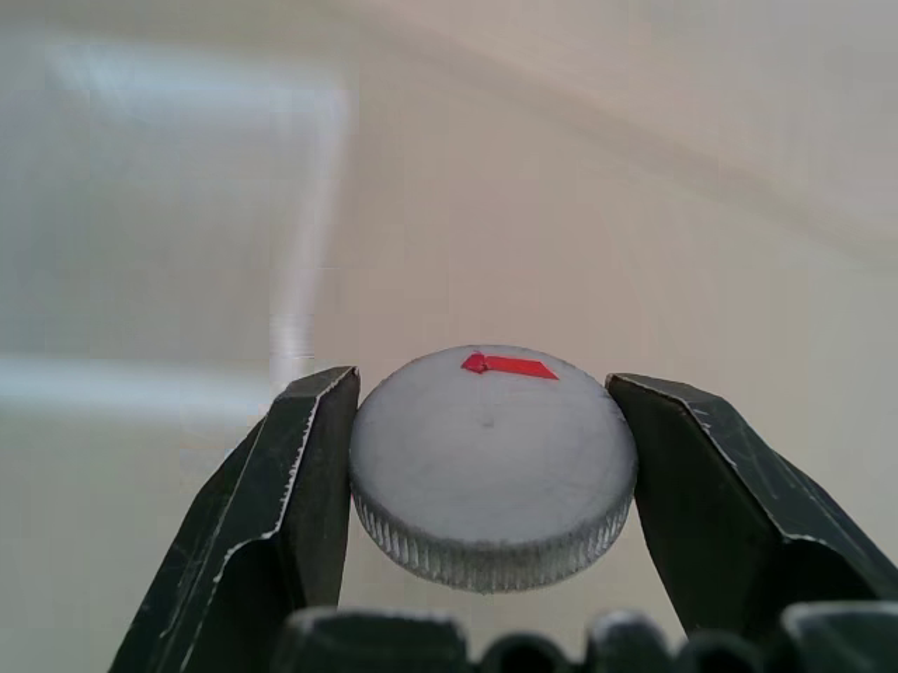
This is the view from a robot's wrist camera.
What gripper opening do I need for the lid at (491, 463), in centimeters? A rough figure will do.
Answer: Approx. 4 centimeters
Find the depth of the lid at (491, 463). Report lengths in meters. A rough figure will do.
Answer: Approx. 0.08 meters
